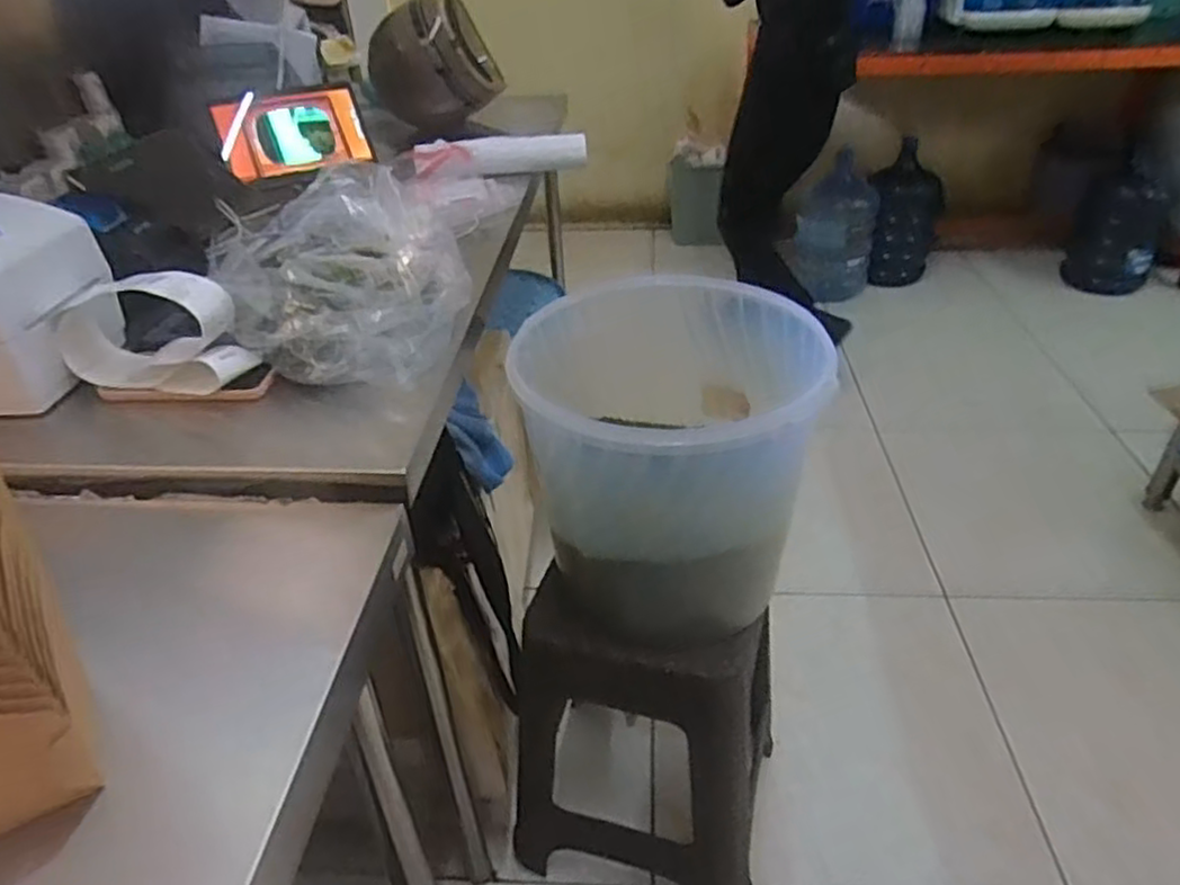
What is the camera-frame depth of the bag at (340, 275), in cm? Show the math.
Edge pixels: (210, 275), (470, 275)
Actual span across the line of sight ≈ 29.1 cm
Span in the image = 470 − 210 = 260 px
Focal length ≈ 770 px
Distance = focal length × actual span ÷ span in the image = 770 × 29.1 ÷ 260 = 86.2 cm
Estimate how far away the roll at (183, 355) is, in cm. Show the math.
Edge pixels: (62, 358), (259, 358)
Actual span across the line of sight ≈ 19.8 cm
Span in the image = 259 − 62 = 197 px
Distance = focal length × actual span ÷ span in the image = 770 × 19.8 ÷ 197 = 77.4 cm
